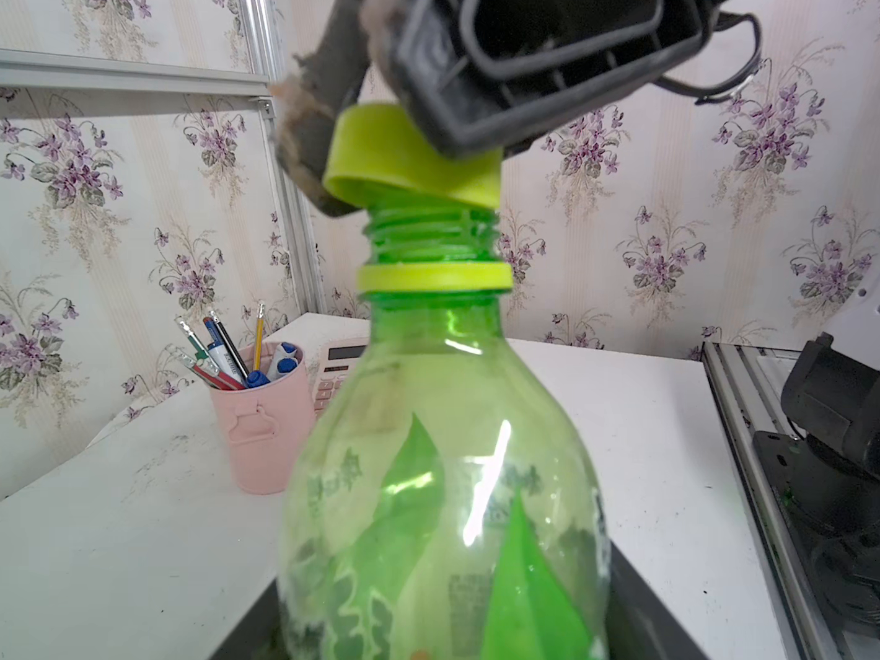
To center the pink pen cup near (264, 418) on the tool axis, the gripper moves 18 centimeters left and 16 centimeters down.
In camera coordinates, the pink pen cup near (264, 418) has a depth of 39 centimeters.
